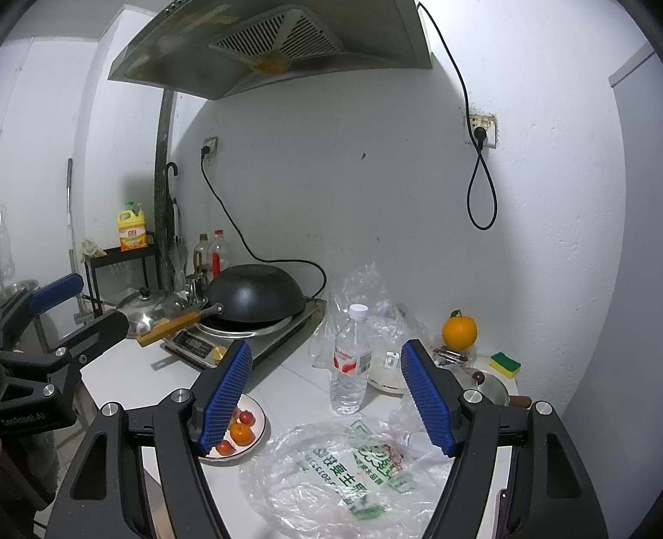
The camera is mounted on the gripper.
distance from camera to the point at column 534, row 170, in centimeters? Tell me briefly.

That's 51.5 cm.

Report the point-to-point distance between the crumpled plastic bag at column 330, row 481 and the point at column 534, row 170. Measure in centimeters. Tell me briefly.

Estimated: 83.5 cm.

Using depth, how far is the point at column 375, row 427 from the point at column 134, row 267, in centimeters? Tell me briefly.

135.9 cm

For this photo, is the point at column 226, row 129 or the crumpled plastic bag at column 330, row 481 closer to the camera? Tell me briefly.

The crumpled plastic bag at column 330, row 481 is nearer.

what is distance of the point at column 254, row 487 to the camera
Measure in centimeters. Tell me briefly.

Around 28.4 cm.

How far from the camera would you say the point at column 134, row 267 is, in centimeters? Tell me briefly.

It's 111.1 cm away.

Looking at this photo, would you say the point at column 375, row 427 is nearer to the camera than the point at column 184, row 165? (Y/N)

Y

